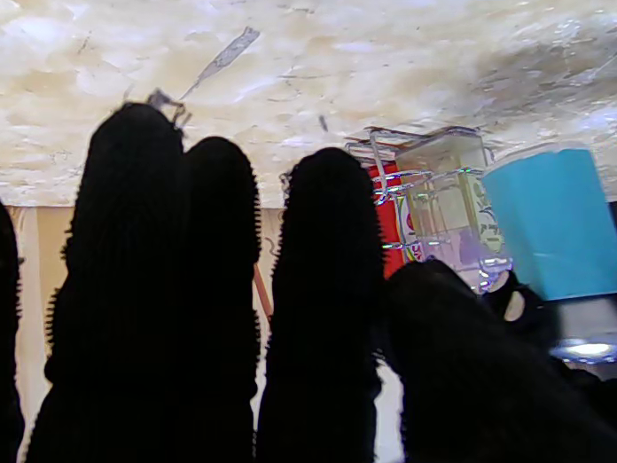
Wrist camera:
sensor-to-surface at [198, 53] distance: 7.8in
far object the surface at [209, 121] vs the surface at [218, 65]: the surface at [209, 121]
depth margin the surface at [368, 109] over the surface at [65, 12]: 5.8in
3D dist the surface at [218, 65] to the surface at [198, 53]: 0.5in
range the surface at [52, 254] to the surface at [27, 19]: 10.6in
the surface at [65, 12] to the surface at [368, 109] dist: 7.4in
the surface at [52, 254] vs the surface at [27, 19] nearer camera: the surface at [27, 19]
